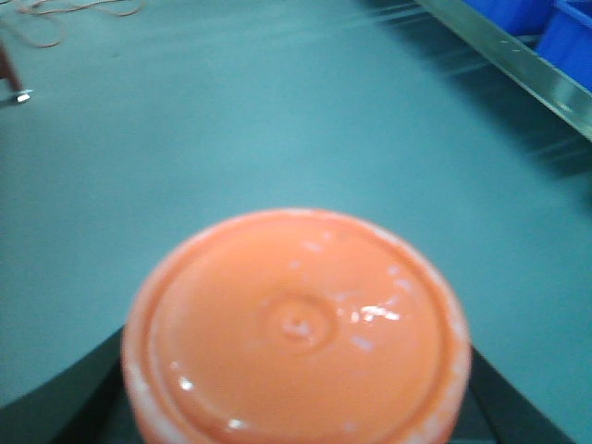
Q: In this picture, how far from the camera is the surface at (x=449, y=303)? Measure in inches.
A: 3.7
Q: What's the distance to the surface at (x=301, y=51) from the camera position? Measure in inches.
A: 82.4
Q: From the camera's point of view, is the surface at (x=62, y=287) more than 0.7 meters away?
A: yes
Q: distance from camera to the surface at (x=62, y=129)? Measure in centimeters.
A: 175.5
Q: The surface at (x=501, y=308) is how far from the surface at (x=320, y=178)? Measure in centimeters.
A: 66.4
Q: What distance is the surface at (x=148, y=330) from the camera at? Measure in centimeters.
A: 8.7
